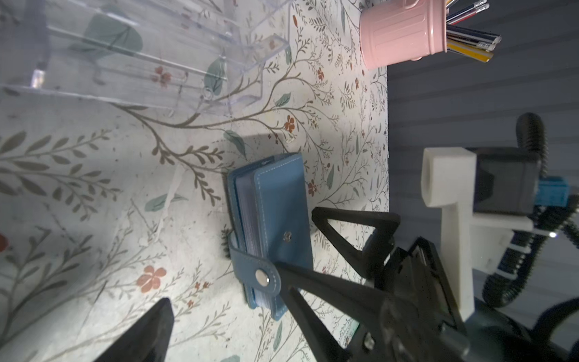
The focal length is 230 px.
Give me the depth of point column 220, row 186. About 15.8 cm
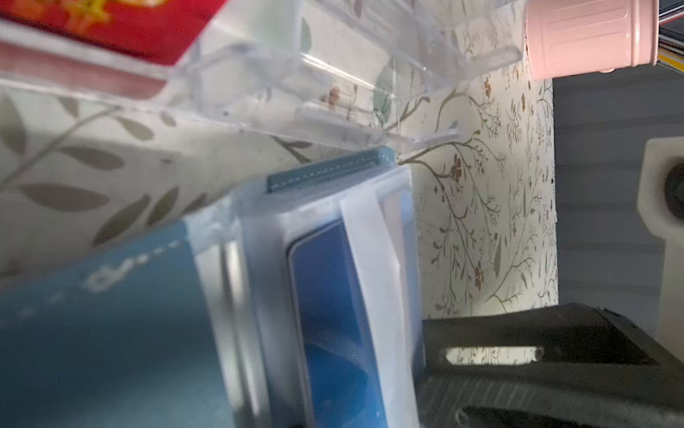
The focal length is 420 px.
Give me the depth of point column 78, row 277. About 7.4 cm
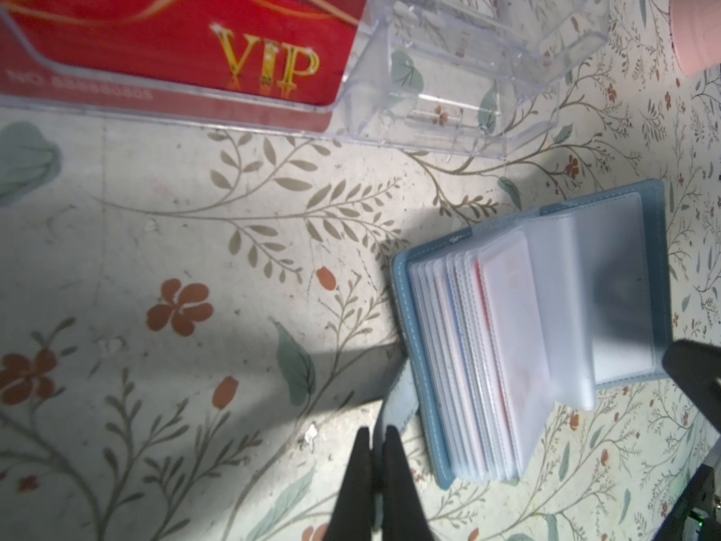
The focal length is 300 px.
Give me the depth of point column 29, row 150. About 8.1 cm
